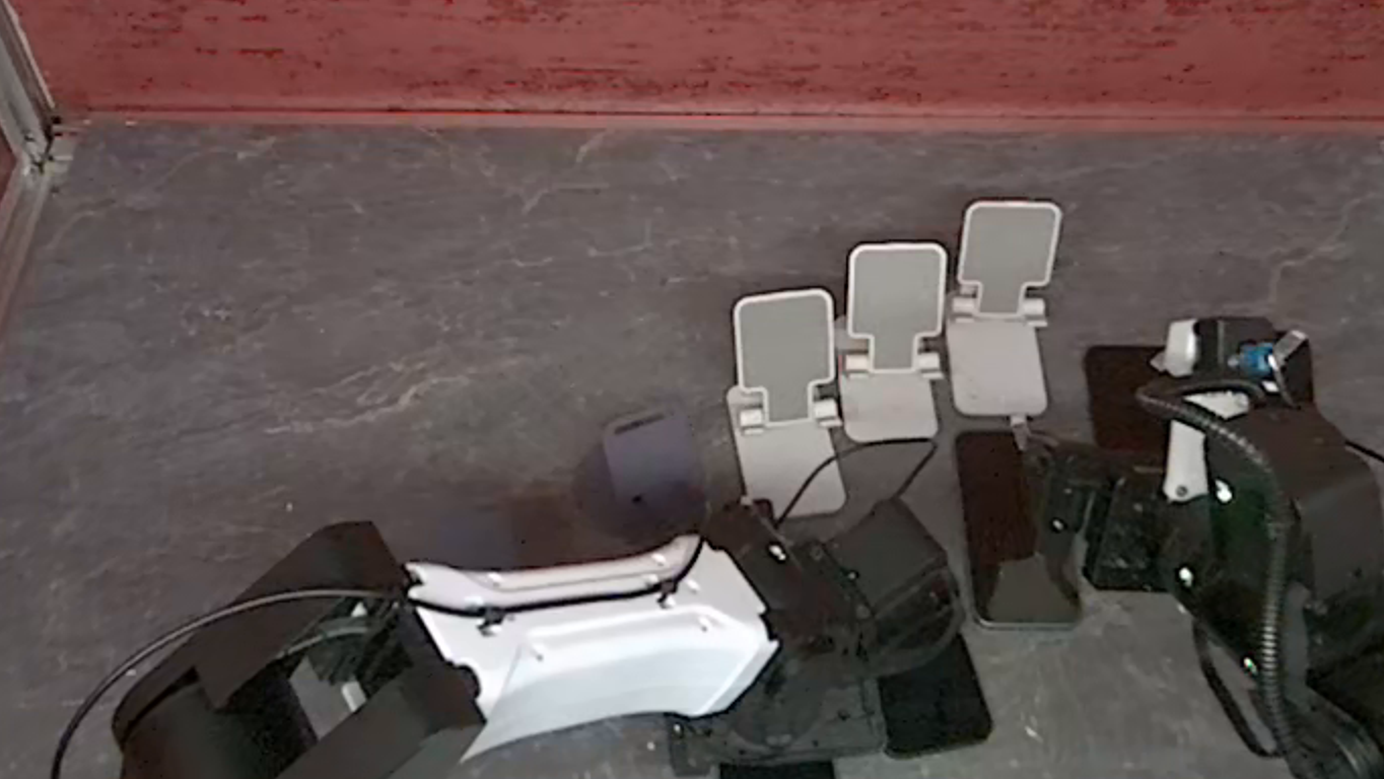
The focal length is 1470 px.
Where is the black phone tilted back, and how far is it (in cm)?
(960, 709), 90.4 cm
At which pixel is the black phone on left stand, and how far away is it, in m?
(985, 536), 0.980 m
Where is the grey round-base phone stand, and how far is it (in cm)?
(648, 461), 95.5 cm
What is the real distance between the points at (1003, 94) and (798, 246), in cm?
24.3
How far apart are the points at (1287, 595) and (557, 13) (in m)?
0.74
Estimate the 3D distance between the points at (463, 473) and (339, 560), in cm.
50.8
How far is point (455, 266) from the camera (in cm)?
114.4
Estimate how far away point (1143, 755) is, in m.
0.90
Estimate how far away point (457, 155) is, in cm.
121.9
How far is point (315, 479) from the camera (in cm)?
102.2
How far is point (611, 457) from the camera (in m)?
0.95
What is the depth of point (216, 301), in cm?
111.2
